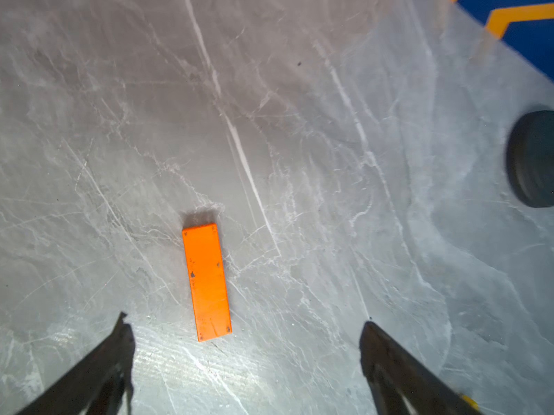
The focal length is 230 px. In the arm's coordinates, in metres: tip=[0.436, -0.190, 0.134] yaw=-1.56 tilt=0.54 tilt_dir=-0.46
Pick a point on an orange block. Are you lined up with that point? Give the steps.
Orange block: at (207, 282)
Spot straight below the gripper: (218, 268)
Offset right in the picture ≈ -0.008 m
Offset up in the picture ≈ -0.011 m
Picture right, in the arm's axes = (cos(yaw), sin(yaw)) = (cos(-1.56), sin(-1.56)) = (0.011, -1.000)
Picture up, in the arm's axes = (-sin(yaw), cos(yaw)) = (1.000, 0.011)
Move = offset right × picture right + offset up × picture up = -0.008 × (0.011, -1.000) + (-0.011) × (1.000, 0.011) = (-0.011, 0.008) m
Goal = tip + move = (0.436, -0.190) + (-0.011, 0.008) = (0.425, -0.182) m
Length of the move = √((-0.011)² + 0.008²) = 0.014 m
Lined up (within 0.02 m)? 0.014 < 0.02, so yes
